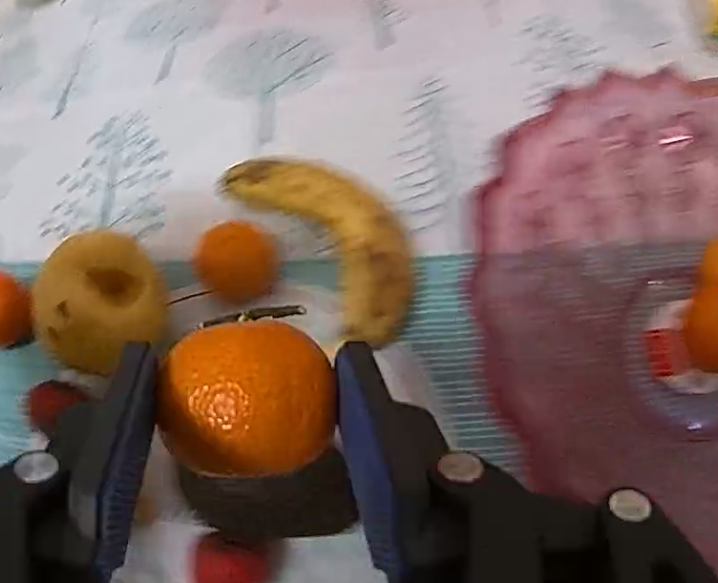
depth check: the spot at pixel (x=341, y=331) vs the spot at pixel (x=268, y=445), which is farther spot at pixel (x=341, y=331)
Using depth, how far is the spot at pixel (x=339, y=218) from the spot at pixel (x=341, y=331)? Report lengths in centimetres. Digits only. 5.9
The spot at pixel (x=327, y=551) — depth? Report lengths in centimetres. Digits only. 24.2
